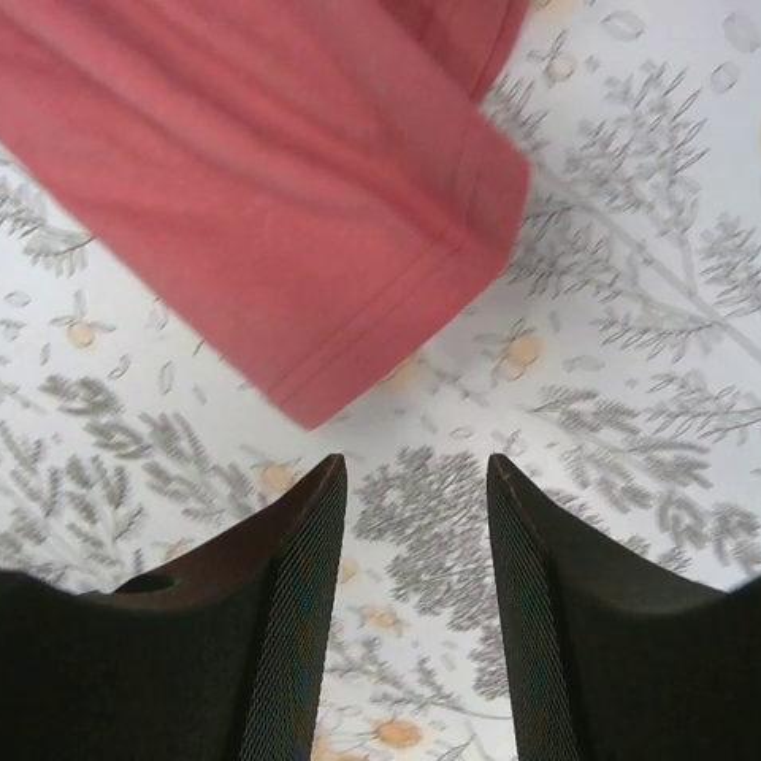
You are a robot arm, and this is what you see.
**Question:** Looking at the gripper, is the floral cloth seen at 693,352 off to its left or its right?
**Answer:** Right.

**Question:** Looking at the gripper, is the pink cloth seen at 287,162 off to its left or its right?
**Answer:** Left.

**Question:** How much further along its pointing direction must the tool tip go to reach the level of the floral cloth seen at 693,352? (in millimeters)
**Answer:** 58 millimeters.

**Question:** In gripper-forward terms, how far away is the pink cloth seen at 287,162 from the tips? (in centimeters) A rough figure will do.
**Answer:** 9 centimeters.

